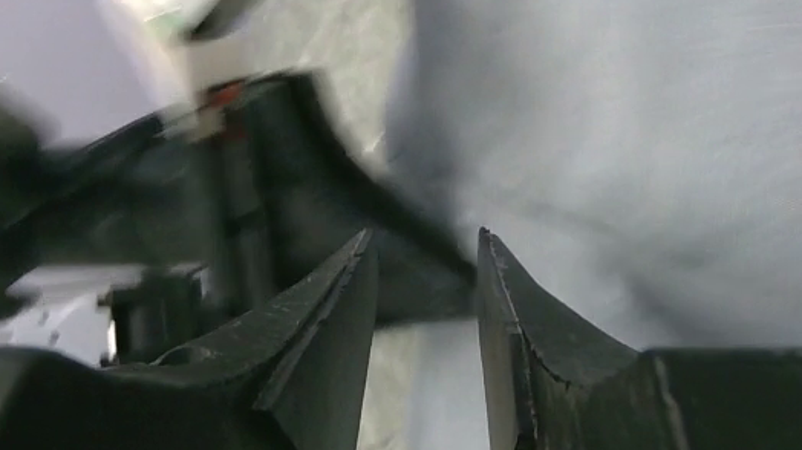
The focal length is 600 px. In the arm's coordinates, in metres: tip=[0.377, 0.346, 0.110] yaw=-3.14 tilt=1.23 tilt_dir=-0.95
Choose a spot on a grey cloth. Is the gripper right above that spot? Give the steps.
Grey cloth: pixel (680, 37)
Where the gripper would land: (652, 229)
Offset right in the picture: about 0.011 m
Offset up in the picture: about 0.059 m
Picture right, in the arm's axes = (cos(yaw), sin(yaw)) = (cos(-3.14), sin(-3.14)) = (-1.000, -0.002)
Picture up, in the arm's axes = (-sin(yaw), cos(yaw)) = (0.002, -1.000)
Move = offset right * picture right + offset up * picture up = 0.011 * (-1.000, -0.002) + 0.059 * (0.002, -1.000) = (-0.011, -0.059) m
New position = tip + move = (0.377, 0.346) + (-0.011, -0.059) = (0.366, 0.287) m
Length of the move = sqrt((-0.011)^2 + (-0.059)^2) = 0.060 m
Lined up (within 0.02 m)? 0.060 >= 0.02, so no
